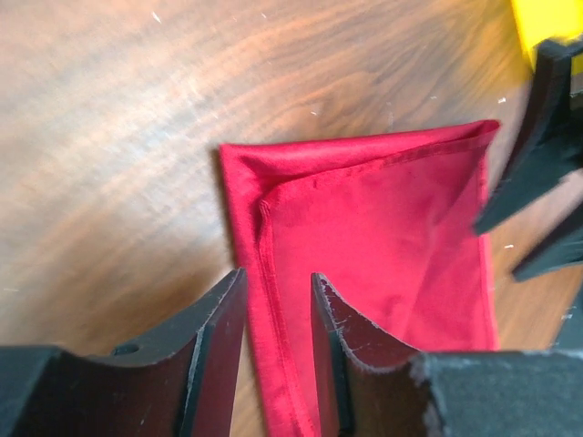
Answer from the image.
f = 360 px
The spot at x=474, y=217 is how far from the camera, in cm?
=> The spot at x=474, y=217 sits about 30.4 cm away.
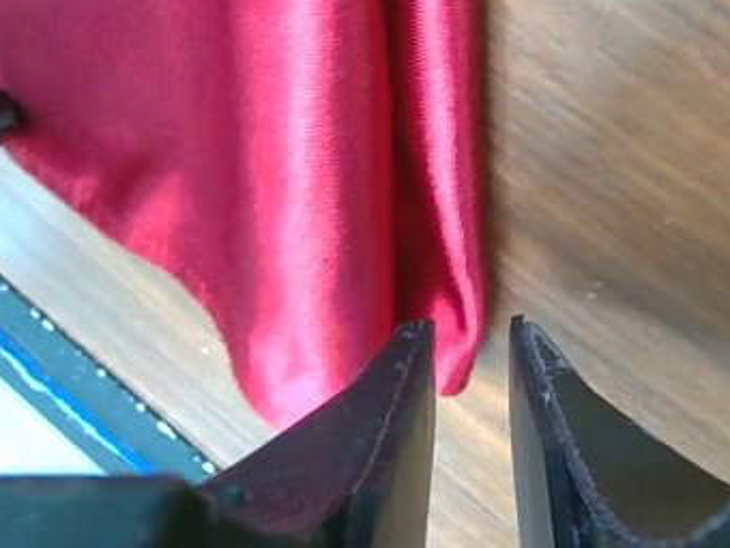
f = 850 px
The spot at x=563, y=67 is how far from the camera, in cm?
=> The spot at x=563, y=67 sits about 12.6 cm away.
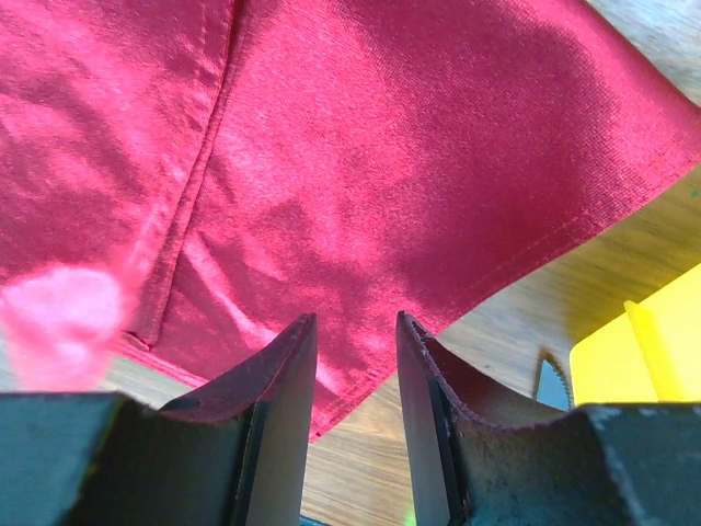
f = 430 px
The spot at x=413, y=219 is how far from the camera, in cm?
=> The spot at x=413, y=219 sits about 14.0 cm away.
